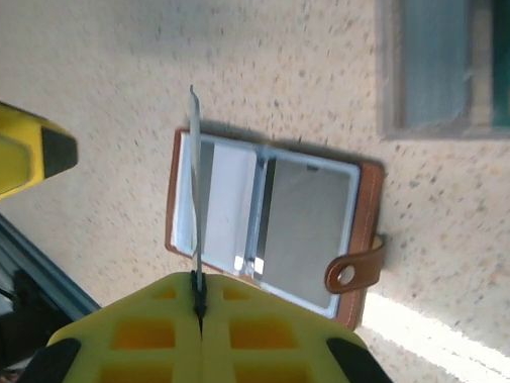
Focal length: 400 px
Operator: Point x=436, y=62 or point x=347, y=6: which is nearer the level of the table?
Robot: point x=347, y=6
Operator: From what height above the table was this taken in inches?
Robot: 9
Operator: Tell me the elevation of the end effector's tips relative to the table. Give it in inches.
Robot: 7
